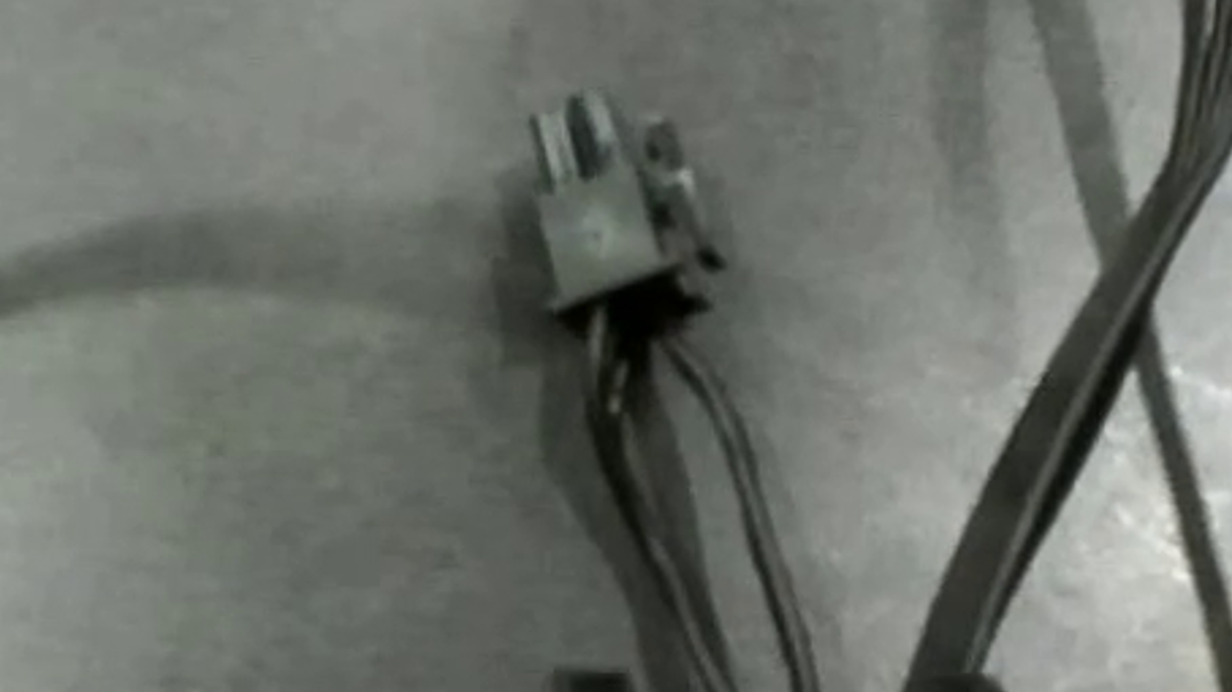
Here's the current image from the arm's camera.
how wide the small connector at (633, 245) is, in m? approximately 0.016 meters
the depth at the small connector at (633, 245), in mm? approximately 190 millimeters
